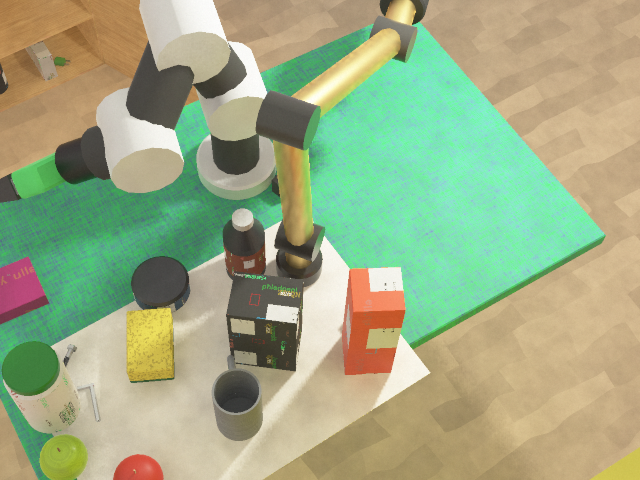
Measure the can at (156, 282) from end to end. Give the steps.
Physical size: about 8.7 cm
Opposite edges: (131, 280), (189, 286)
Apparent size = sqrt((189 - 131)^2 + (286 - 280)^2) = 58 px
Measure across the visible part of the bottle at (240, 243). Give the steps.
Physical size: about 5.9 cm
Opposite edges: (223, 245), (264, 241)
Apparent size = sqrt((264 - 223)^2 + (245 - 241)^2) = 41 px
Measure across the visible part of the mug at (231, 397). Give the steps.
Physical size: about 6.8 cm
Opposite edges: (212, 399), (261, 396)
Apparent size = sqrt((261 - 212)^2 + (399 - 396)^2) = 49 px
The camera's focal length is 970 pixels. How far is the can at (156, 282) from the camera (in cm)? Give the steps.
Depth = focal length * physical size / apparent size = 970 * 8.7 / 58 = 145.5 cm
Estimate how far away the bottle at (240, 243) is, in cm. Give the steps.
Depth = focal length * physical size / apparent size = 970 * 5.9 / 41 = 139.6 cm
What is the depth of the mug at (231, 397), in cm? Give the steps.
Depth = focal length * physical size / apparent size = 970 * 6.8 / 49 = 134.6 cm
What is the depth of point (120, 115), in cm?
126.8
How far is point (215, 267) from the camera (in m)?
1.48
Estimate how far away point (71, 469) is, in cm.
126.5
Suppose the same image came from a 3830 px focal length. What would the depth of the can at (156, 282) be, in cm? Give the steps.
Depth = focal length * physical size / apparent size = 3830 * 8.7 / 58 = 574.5 cm
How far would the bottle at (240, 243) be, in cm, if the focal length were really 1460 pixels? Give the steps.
Depth = focal length * physical size / apparent size = 1460 * 5.9 / 41 = 210.1 cm
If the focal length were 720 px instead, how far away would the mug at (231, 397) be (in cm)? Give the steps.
Depth = focal length * physical size / apparent size = 720 * 6.8 / 49 = 99.9 cm
